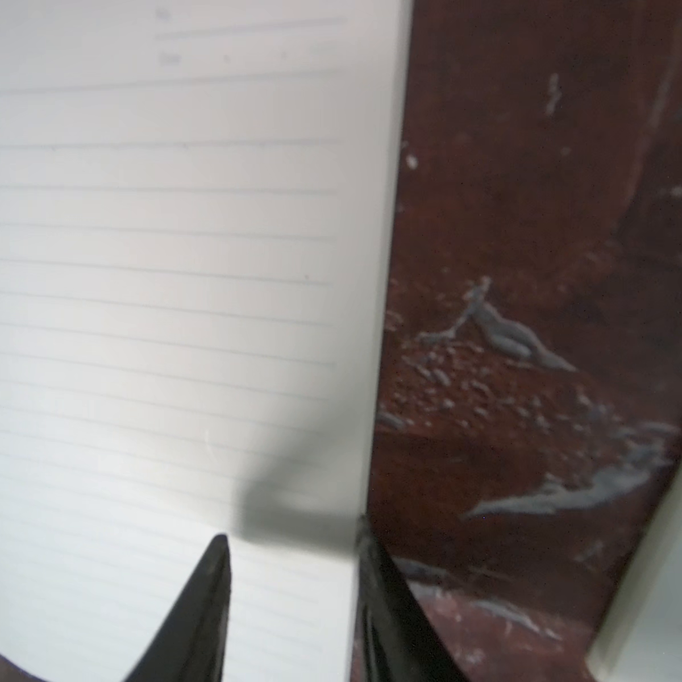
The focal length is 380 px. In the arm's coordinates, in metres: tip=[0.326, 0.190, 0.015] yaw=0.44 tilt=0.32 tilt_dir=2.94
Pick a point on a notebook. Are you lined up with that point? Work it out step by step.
Notebook: at (75, 200)
Going straight down, the gripper lands at: (300, 535)
Gap right in the picture ≈ -0.048 m
Gap up in the picture ≈ 0.078 m
Picture right, in the arm's axes = (cos(yaw), sin(yaw)) = (cos(0.44), sin(0.44)) = (0.905, 0.426)
Picture up, in the arm's axes = (-sin(yaw), cos(yaw)) = (-0.426, 0.905)
Move = gap right · picture right + gap up · picture up = -0.048 · (0.905, 0.426) + 0.078 · (-0.426, 0.905) = (-0.077, 0.050) m
Goal = tip + move = (0.326, 0.190) + (-0.077, 0.050) = (0.249, 0.240) m
Distance to move = √((-0.077)² + 0.050²) = 0.092 m
Lined up (within 0.02 m)? 0.092 ≥ 0.02, so no
